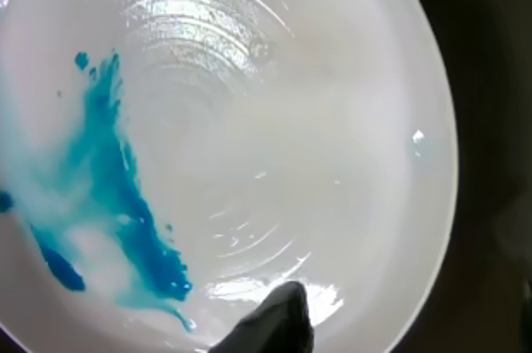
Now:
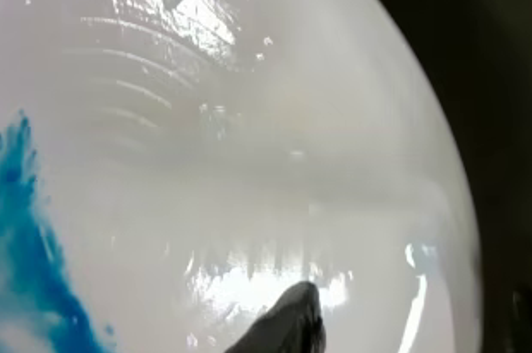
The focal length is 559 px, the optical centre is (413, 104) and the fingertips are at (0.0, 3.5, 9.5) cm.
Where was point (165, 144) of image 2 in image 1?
[226, 77]
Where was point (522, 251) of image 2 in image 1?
[493, 157]
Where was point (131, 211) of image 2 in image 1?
[200, 130]
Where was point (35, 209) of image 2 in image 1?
[117, 127]
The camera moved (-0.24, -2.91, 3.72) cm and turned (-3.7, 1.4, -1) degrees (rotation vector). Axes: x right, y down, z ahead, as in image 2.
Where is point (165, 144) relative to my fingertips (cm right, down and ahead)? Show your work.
Match in image 1: (226, 77)
Lens distortion: small
Corrected for the turn = (226, 77) rotated by (3.7, -1.4, 1) degrees = (210, 37)
Shift in y = 37 - 144 = -107 px
Pixels from centre = 37 - 104 = -67 px
Depth = (focal length × move down - pixels from centre × move ahead) / shift = (559 × (-2.91) - (-67) × 3.72) / (-107) = (-1626.69 - (-249.24)) / (-107) = -1377.45 / (-107) = 12.9 cm
Right of the camera = (x - centre x) × depth / focal length = (165 - 413) × 12.9 / 559 = -5.7 cm
Down from the camera = (y - centre y) × depth / focal length = (144 - 104) × 12.9 / 559 = 0.9 cm
From the fingertips = (right, down, depth) - fingertips = (-5.7, 0.9, 12.9) - (0.0, 3.5, 9.5) = (-5.7, -2.6, 3.4) cm
Is that point where the fingertips would close? no
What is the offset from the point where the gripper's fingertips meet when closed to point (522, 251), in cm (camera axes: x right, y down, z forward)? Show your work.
Match in image 1: (493, 157)
Lens distortion: small
Corrected for the turn = (493, 157) rotated by (3.7, -1.4, 1) degrees = (478, 122)
Shift in y = 122 - 251 = -129 px
Pixels from centre = 122 - 104 = 18 px
Depth = (focal length × move down - pixels from centre × move ahead) / shift = (559 × (-2.91) - 18 × 3.72) / (-129) = (-1626.69 - 66.96) / (-129) = -1693.65 / (-129) = 13.1 cm
Right of the camera = (x - centre x) × depth / focal length = (522 - 413) × 13.1 / 559 = 2.6 cm
Down from the camera = (y - centre y) × depth / focal length = (251 - 104) × 13.1 / 559 = 3.4 cm
From the fingertips = (right, down, depth) - fingertips = (2.6, 3.4, 13.1) - (0.0, 3.5, 9.5) = (2.6, -0.1, 3.6) cm
Is that point where the fingertips would close? no
